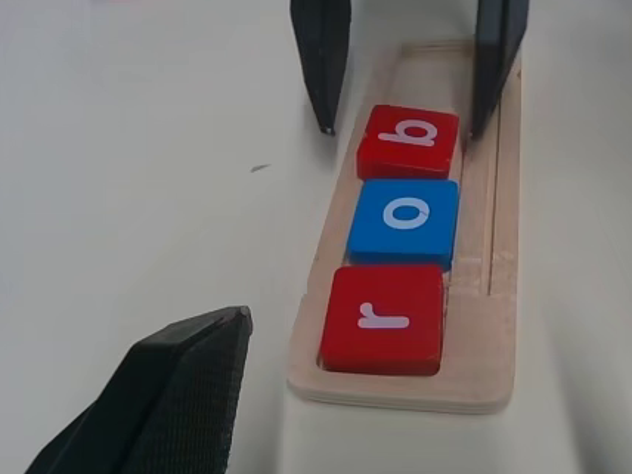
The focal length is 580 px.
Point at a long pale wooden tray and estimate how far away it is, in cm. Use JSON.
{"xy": [423, 74], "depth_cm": 22.7}
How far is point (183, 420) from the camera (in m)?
0.074
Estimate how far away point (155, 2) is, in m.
0.304
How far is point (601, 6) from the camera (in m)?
0.256
